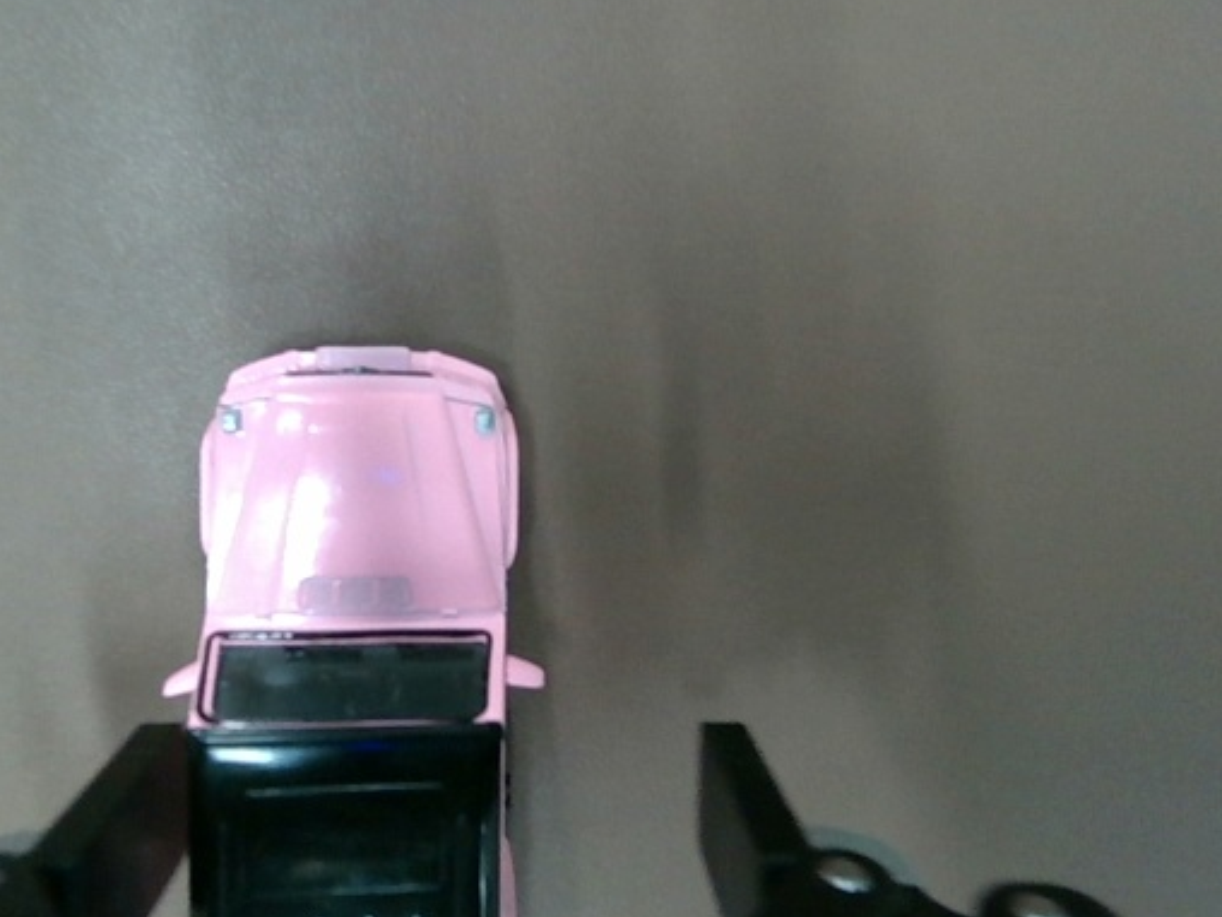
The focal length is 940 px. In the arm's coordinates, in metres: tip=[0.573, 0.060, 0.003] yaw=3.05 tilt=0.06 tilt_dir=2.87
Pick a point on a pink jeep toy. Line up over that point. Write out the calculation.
Pink jeep toy: at (357, 533)
Spot straight below the gripper: (444, 748)
Gap right in the image ≈ -0.012 m
Gap up in the image ≈ 0.044 m
Image right, in the arm's axes = (cos(yaw), sin(yaw)) = (cos(3.05), sin(3.05)) = (-0.996, 0.091)
Image up, in the arm's axes = (-sin(yaw), cos(yaw)) = (-0.091, -0.996)
Move = gap right × image right + gap up × image up = -0.012 × (-0.996, 0.091) + 0.044 × (-0.091, -0.996) = (0.008, -0.045) m
New position = tip + move = (0.573, 0.060) + (0.008, -0.045) = (0.581, 0.015) m
Length of the move = √(0.008² + (-0.045)²) = 0.046 m
Lined up already (within 0.02 m)? 0.046 ≥ 0.02, so no
